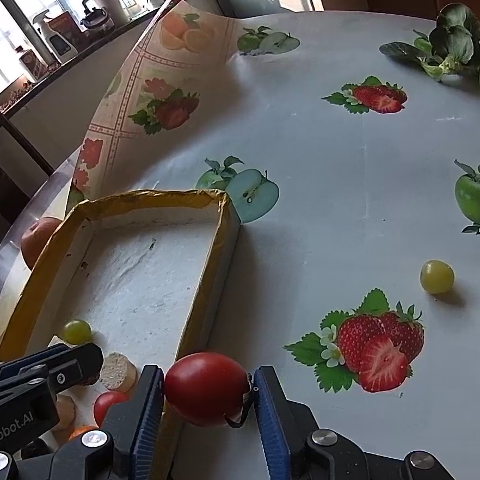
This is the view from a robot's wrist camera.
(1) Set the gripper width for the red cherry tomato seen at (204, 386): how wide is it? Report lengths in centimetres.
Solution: 3.0cm
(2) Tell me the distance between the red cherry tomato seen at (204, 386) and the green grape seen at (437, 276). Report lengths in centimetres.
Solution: 17.6cm
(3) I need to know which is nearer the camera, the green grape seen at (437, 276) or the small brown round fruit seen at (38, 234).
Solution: the green grape
